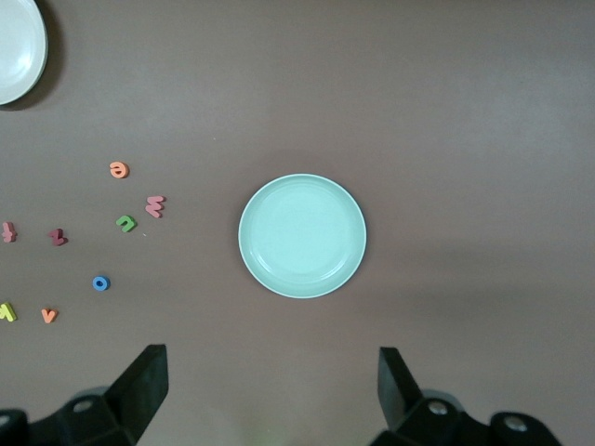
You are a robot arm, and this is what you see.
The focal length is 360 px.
**Question:** In the real world, how wide is the round mint-green plate?
**Answer:** ~19.8 centimeters

